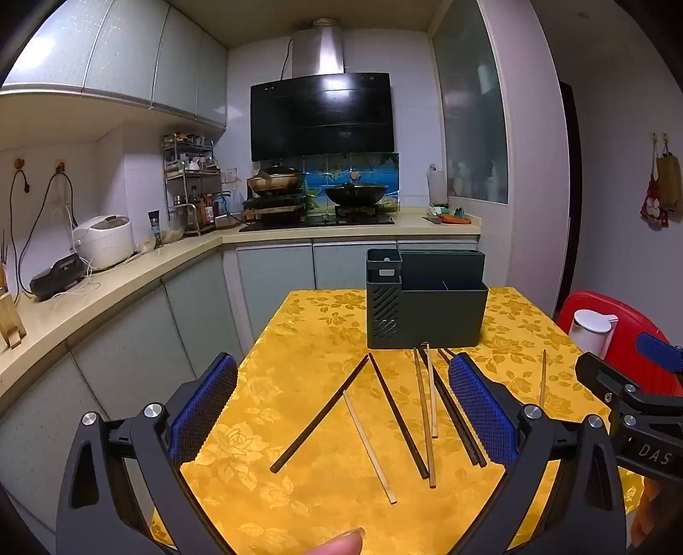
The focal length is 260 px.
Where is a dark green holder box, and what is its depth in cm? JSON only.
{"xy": [423, 295], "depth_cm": 40.6}
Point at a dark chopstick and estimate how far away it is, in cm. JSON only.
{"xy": [321, 415], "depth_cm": 31.6}
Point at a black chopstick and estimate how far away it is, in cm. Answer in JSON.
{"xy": [423, 471], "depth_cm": 21.8}
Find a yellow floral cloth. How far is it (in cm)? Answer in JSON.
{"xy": [328, 490], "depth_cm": 21.0}
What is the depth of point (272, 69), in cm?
126.9
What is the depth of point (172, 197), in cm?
119.1
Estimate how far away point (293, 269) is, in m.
1.164
